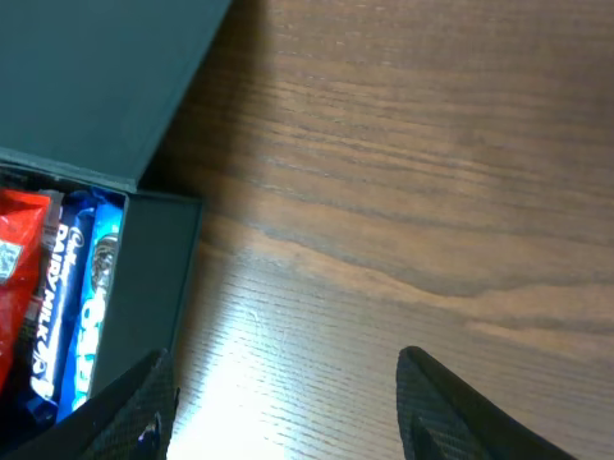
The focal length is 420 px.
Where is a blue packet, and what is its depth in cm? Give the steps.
Position in the image: (72, 248)
Edges: (36, 418), (83, 192)
Span in the image = √((83 − 36)² + (418 − 192)²) = 231 px
Actual span ≈ 14.5 cm
Depth = focal length × actual span / span in the image = 420 × 14.5 / 231 = 26.4 cm
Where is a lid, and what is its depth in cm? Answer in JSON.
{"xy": [41, 83], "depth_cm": 21.7}
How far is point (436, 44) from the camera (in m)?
0.231
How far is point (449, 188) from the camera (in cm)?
23.1
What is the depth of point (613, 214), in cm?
21.4
